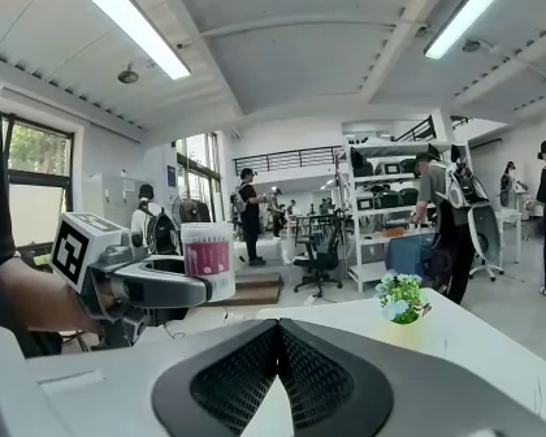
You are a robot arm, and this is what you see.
Query: which one is more distant the surface at (154, 186) or the surface at (285, 53)
Result: The surface at (154, 186)
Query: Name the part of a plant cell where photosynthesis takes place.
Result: The chloroplast
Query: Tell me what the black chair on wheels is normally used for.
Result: It is normally used for sitting at a desk or table.
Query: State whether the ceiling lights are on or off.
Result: The ceiling lights are on.
Query: Depth to the container located at (207, 260), please.
Result: 0.18 m
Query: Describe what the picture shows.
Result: A gripper reaches over a white table with a small flowering plant while another gripper holds a white and pink container, with people, shelves and an office chair in a large room behind.
